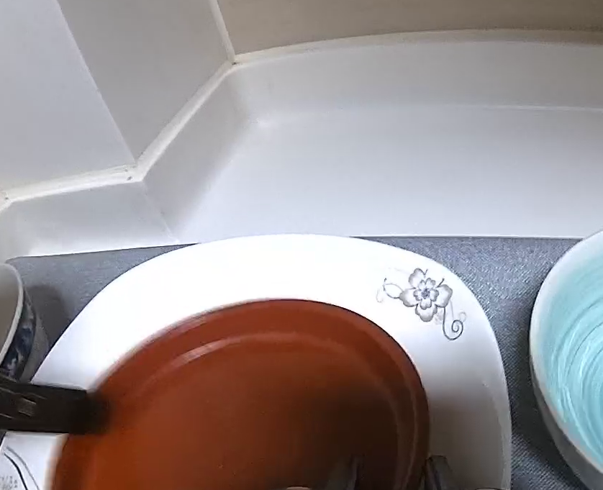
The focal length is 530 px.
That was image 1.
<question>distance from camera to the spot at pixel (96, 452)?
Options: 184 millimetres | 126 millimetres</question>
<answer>184 millimetres</answer>
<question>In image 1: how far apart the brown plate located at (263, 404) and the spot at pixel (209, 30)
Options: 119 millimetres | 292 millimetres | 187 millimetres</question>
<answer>292 millimetres</answer>
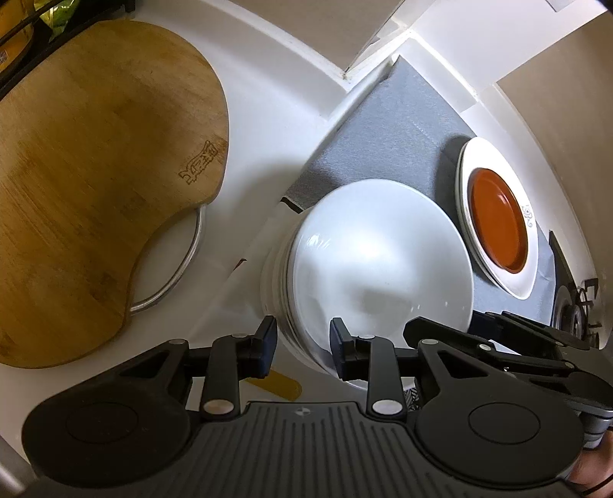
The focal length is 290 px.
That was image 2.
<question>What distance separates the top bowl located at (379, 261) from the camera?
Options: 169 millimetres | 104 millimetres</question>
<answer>169 millimetres</answer>
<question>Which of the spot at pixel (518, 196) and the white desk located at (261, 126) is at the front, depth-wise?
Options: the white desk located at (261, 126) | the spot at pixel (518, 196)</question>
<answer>the white desk located at (261, 126)</answer>
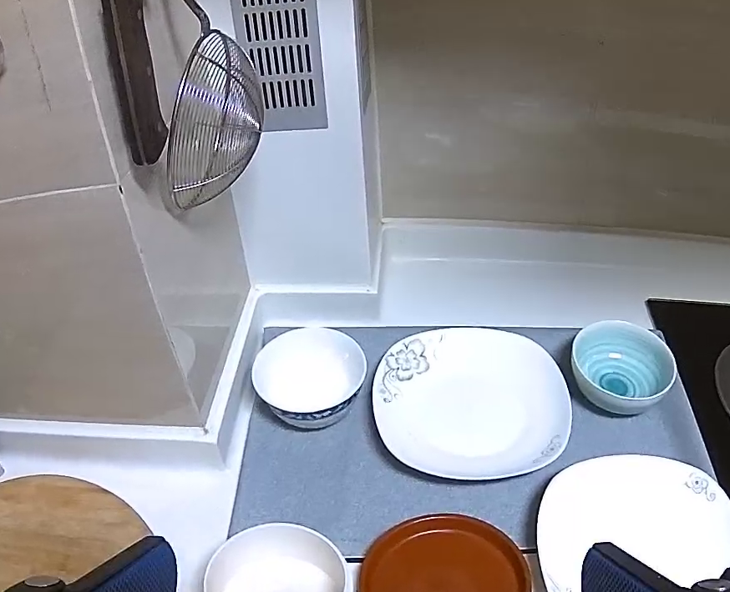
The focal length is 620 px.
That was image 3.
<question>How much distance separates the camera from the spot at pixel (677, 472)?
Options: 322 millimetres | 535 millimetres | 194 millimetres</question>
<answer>535 millimetres</answer>
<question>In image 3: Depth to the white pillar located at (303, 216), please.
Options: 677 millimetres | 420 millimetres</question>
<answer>677 millimetres</answer>
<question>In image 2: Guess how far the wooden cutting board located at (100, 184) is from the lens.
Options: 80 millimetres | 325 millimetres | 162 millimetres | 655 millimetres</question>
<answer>162 millimetres</answer>
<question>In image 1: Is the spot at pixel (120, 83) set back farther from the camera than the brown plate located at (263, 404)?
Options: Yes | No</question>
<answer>Yes</answer>
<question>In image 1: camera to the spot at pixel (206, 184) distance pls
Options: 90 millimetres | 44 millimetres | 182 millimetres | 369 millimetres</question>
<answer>369 millimetres</answer>
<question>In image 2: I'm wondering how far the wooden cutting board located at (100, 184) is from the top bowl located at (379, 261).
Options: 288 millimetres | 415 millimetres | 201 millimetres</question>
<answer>201 millimetres</answer>
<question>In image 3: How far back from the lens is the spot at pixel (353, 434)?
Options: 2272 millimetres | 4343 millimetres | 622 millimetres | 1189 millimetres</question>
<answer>622 millimetres</answer>
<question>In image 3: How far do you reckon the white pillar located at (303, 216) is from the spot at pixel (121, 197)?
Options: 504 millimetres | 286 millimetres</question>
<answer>286 millimetres</answer>
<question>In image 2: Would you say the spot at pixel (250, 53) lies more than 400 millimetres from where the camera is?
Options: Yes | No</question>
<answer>No</answer>
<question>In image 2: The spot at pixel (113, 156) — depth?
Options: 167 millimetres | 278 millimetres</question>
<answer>167 millimetres</answer>
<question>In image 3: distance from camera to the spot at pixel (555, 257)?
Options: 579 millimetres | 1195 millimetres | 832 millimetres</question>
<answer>832 millimetres</answer>
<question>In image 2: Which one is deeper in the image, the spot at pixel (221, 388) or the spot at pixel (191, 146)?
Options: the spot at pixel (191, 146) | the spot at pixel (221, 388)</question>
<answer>the spot at pixel (191, 146)</answer>
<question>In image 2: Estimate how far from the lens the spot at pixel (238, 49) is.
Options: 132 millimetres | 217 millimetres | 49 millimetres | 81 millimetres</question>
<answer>217 millimetres</answer>
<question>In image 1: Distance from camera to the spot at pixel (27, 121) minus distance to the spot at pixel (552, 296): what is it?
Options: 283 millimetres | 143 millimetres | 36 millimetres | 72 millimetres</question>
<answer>143 millimetres</answer>
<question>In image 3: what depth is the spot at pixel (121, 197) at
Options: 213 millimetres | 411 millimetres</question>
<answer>411 millimetres</answer>
